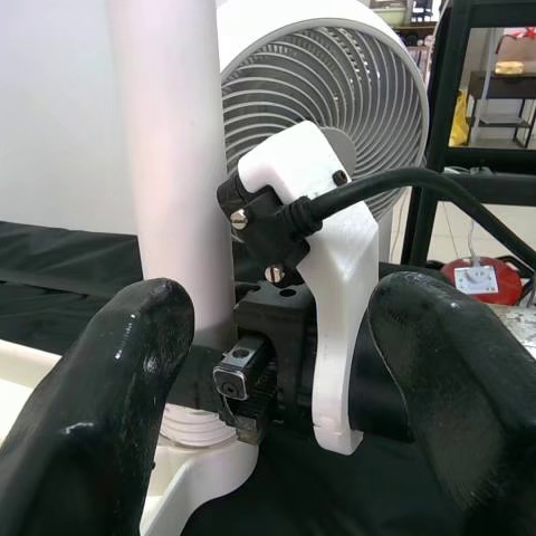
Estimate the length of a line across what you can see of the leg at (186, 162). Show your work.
Actual size ≈ 3.5 cm
Opposite edges: (130, 166), (223, 160)
Apparent size = √((223 - 130)² + (166 - 160)²) = 93 px
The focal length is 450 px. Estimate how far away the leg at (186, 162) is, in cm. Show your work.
Depth = focal length × actual size / apparent size = 450 × 3.5 / 93 = 16.9 cm
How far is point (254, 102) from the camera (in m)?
0.414
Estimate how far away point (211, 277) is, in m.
0.173
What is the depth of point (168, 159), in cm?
16.0
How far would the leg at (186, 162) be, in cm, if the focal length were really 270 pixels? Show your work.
Depth = focal length × actual size / apparent size = 270 × 3.5 / 93 = 10.2 cm
